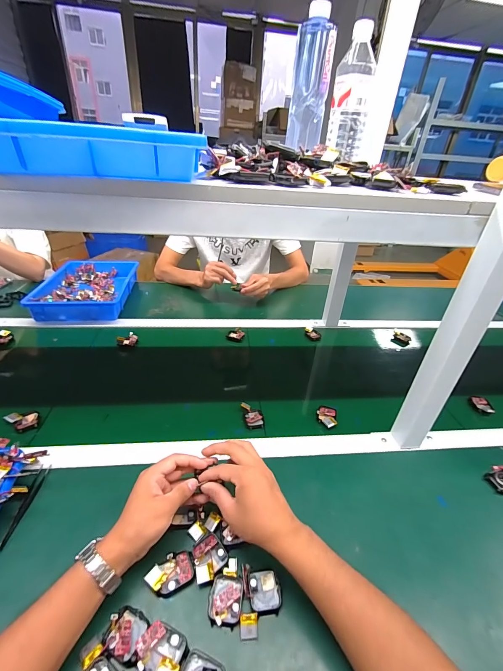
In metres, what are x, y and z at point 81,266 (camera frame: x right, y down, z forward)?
(-0.588, -0.238, 1.045)

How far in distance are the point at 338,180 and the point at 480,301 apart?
0.794ft

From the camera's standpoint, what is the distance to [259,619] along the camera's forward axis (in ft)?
1.134

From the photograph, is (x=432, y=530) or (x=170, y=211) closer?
(x=170, y=211)

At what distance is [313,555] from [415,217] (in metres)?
0.404

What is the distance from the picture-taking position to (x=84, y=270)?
3.451 ft

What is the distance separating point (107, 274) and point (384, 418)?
0.983m

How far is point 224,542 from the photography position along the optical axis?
39.9cm

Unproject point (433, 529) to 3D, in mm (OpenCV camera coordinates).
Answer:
(266, 282, 439)

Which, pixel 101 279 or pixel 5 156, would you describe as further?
pixel 101 279

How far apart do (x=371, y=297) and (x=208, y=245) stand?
1.671 meters

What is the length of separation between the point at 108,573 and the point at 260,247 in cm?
104.3

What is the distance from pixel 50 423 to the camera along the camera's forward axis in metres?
0.540

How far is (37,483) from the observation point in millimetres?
447

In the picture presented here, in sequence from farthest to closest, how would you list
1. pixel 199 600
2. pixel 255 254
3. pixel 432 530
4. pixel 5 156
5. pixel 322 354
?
pixel 255 254 > pixel 322 354 > pixel 432 530 > pixel 199 600 > pixel 5 156

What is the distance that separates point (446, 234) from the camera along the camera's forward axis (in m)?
0.376

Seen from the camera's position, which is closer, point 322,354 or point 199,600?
point 199,600

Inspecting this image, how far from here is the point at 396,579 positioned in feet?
1.253

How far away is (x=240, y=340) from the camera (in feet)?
2.687

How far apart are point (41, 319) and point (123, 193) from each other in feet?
2.177

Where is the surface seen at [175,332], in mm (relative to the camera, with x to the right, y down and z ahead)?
(-204, -8, 809)

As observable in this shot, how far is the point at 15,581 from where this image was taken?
1.220 feet

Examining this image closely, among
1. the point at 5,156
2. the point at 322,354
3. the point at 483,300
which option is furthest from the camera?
the point at 322,354
